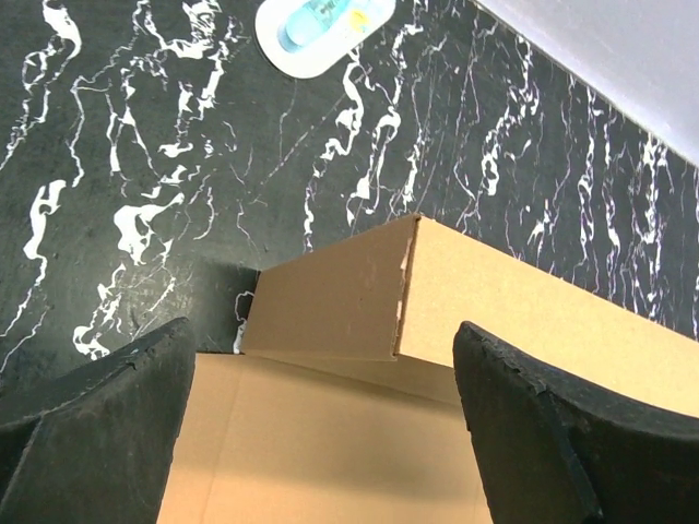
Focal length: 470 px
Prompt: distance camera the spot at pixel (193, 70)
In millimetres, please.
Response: 339 millimetres from the camera.

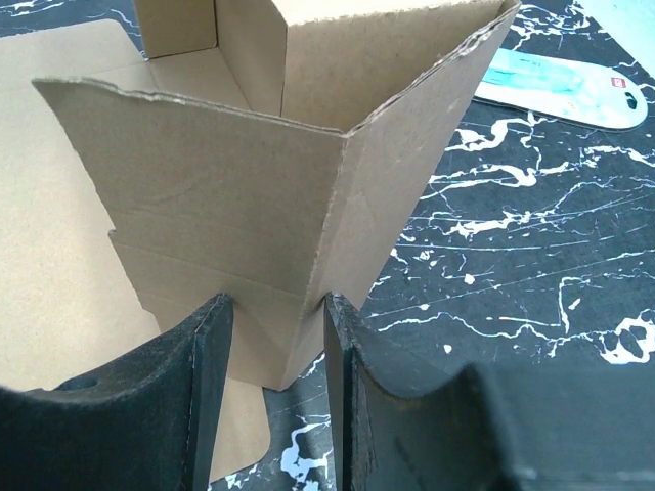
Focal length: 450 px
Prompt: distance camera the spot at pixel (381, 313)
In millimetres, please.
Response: 257 millimetres from the camera.

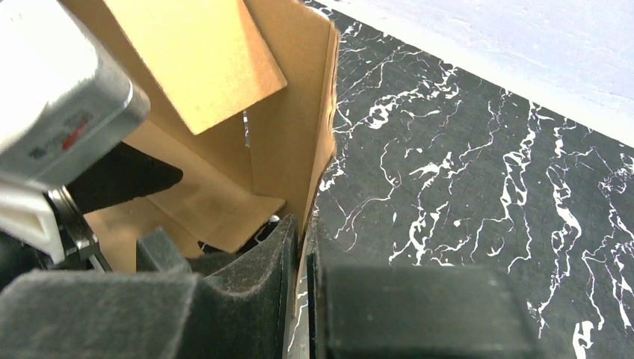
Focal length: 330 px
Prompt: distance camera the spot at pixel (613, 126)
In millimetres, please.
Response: 409 millimetres from the camera.

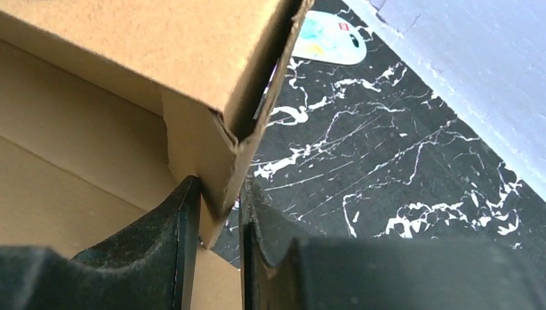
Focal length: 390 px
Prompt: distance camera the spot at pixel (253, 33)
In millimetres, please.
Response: 77 millimetres from the camera.

